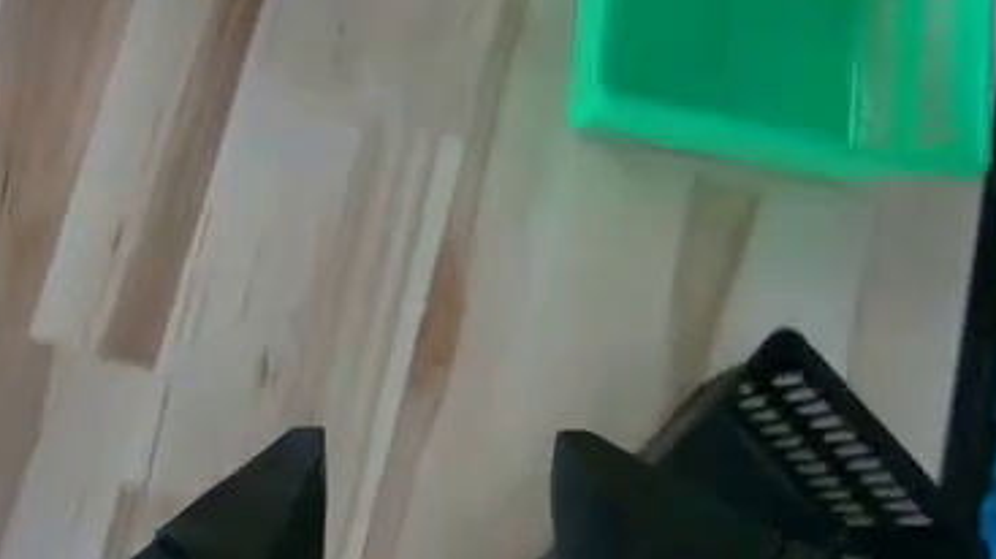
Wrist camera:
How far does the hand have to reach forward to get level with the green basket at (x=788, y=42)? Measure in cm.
28.7 cm

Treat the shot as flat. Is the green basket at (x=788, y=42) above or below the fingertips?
above

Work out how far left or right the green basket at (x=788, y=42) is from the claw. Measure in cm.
16.1 cm to the right

